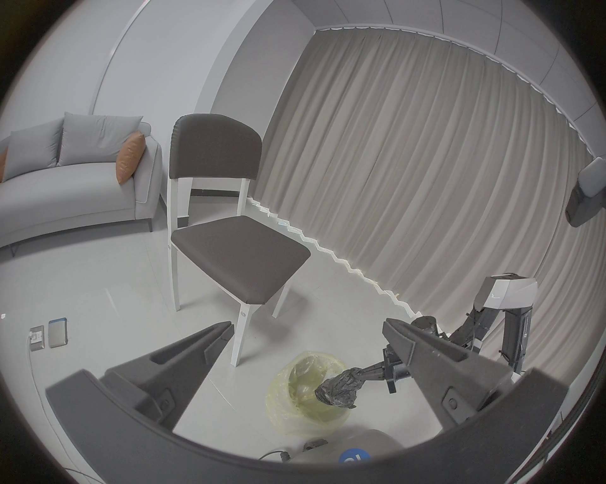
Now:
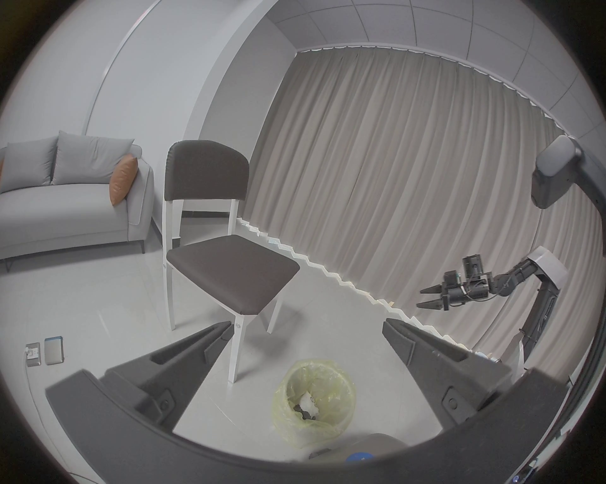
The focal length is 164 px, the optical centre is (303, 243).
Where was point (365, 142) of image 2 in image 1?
[386, 126]
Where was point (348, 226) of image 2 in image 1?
[361, 213]
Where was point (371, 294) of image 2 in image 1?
[379, 284]
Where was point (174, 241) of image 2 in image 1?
[181, 220]
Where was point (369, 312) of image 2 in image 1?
[375, 302]
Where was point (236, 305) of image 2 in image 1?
[242, 293]
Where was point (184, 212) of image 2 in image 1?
[193, 190]
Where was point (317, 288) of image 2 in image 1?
[325, 274]
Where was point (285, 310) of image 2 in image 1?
[292, 295]
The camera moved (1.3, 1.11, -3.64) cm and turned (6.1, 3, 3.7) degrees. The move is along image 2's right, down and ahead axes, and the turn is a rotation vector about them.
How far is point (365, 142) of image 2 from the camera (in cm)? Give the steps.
Match in image 1: (386, 126)
Lens distortion: too large to triangulate
Depth by eye ≈ 144.2 cm
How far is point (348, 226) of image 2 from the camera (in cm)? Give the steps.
Match in image 1: (361, 213)
Lens distortion: small
Corrected for the turn = (361, 213) rotated by (-6.1, -3, -3.7) degrees = (349, 228)
Parallax in y = 228 - 226 = 2 px, too small to triangulate
Depth by eye ≈ 158.9 cm
